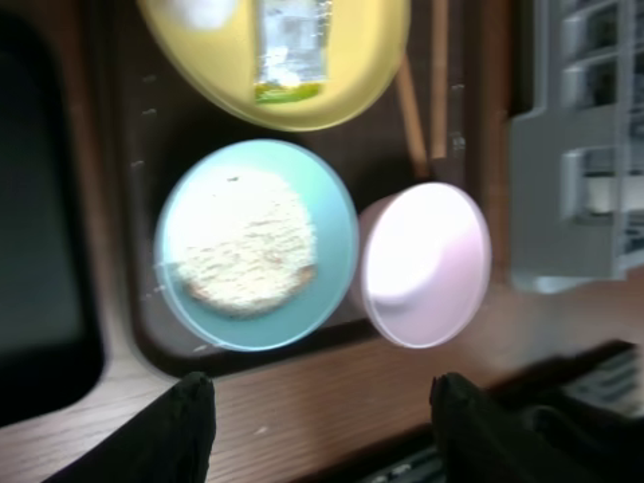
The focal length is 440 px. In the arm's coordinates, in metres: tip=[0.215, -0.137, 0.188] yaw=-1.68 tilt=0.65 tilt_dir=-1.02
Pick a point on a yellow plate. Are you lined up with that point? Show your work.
Yellow plate: at (212, 55)
Spot straight below the gripper: (162, 283)
Gap right in the image ≈ 0.035 m
Gap up in the image ≈ 0.132 m
Image right, in the arm's axes = (cos(yaw), sin(yaw)) = (cos(-1.68), sin(-1.68)) = (-0.109, -0.994)
Image up, in the arm's axes = (-sin(yaw), cos(yaw)) = (0.994, -0.109)
Move = gap right × image right + gap up × image up = 0.035 × (-0.109, -0.994) + 0.132 × (0.994, -0.109) = (0.127, -0.049) m
Goal = tip + move = (0.215, -0.137) + (0.127, -0.049) = (0.342, -0.186) m
Distance to move = √(0.127² + (-0.049)²) = 0.136 m
Lined up (within 0.02 m)? 0.136 ≥ 0.02, so no
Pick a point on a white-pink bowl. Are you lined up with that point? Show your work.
White-pink bowl: at (423, 270)
Spot straight below the gripper: (162, 283)
Gap right in the image ≈ 0.210 m
Gap up in the image ≈ -0.008 m (measured parallel to the ground, though from here the point appears above the landing spot)
Image right, in the arm's axes = (cos(yaw), sin(yaw)) = (cos(-1.68), sin(-1.68)) = (-0.109, -0.994)
Image up, in the arm's axes = (-sin(yaw), cos(yaw)) = (0.994, -0.109)
Move = gap right × image right + gap up × image up = 0.210 × (-0.109, -0.994) + (-0.008) × (0.994, -0.109) = (-0.031, -0.208) m
Goal = tip + move = (0.215, -0.137) + (-0.031, -0.208) = (0.184, -0.345) m
Distance to move = √((-0.031)² + (-0.208)²) = 0.210 m
Lined up (within 0.02 m)? 0.210 ≥ 0.02, so no
